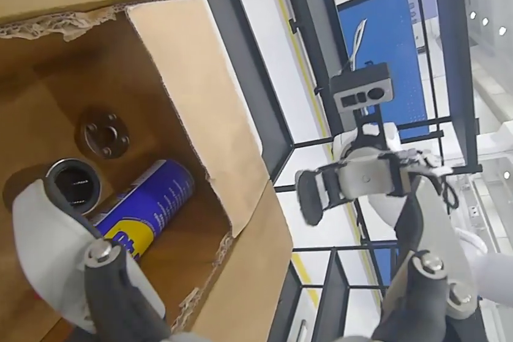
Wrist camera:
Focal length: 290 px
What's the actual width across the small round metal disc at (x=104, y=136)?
about 6 centimetres
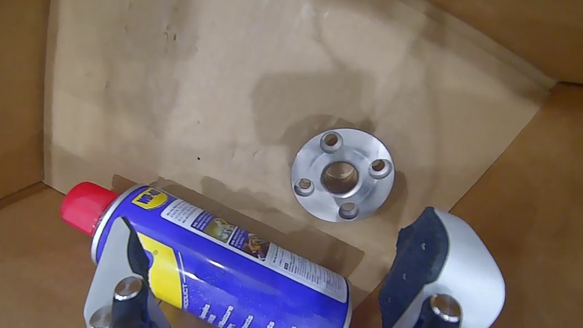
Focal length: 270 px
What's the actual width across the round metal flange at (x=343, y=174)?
about 6 centimetres
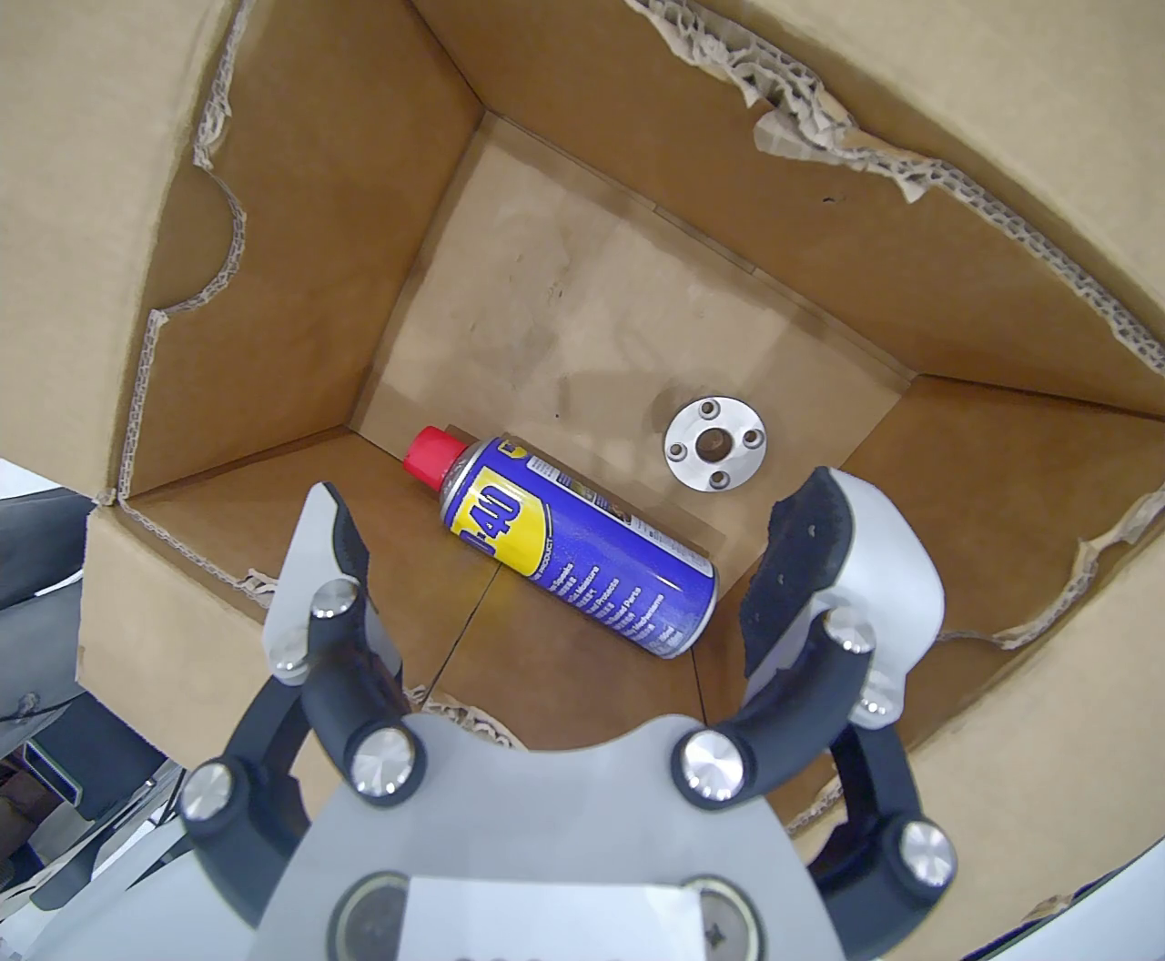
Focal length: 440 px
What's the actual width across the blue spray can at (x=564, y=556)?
about 6 centimetres
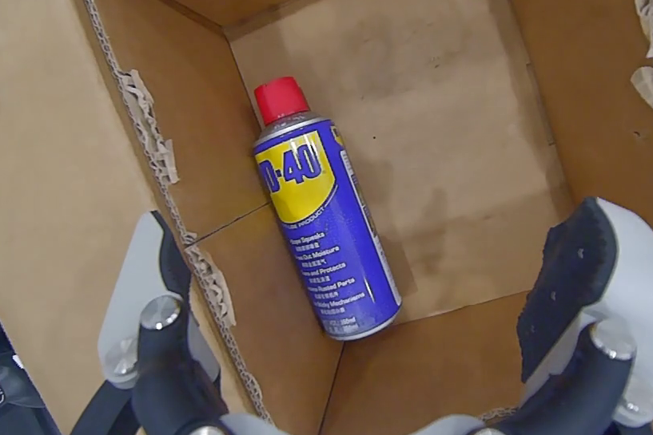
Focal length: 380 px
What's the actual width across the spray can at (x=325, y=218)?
about 6 centimetres
